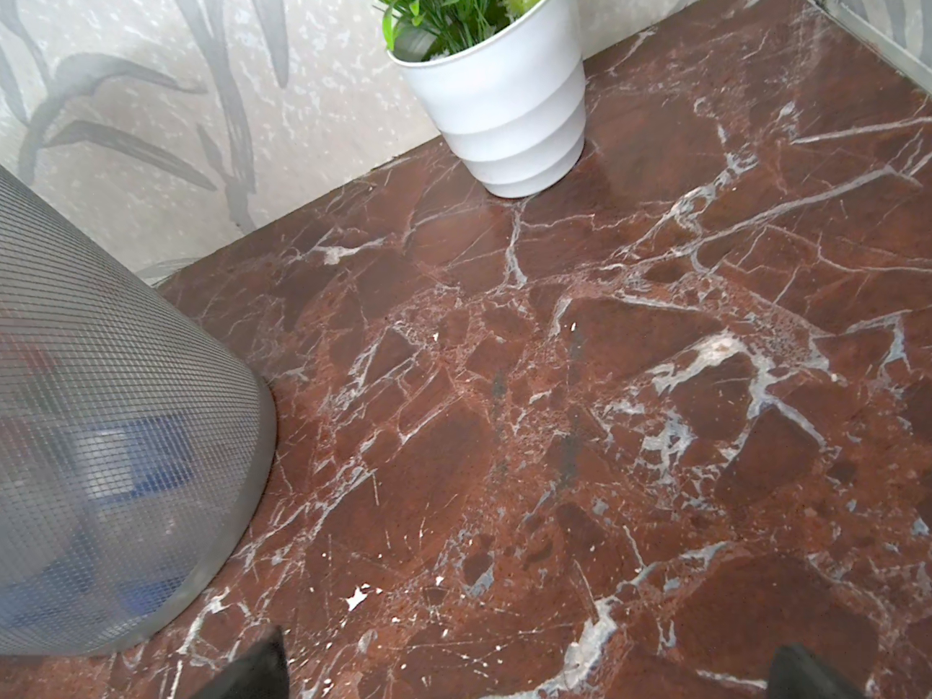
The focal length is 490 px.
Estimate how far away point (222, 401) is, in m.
0.324
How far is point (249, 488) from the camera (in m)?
0.326
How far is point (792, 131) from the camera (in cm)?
31.9
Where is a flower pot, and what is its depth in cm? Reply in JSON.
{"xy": [502, 95], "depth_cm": 30.4}
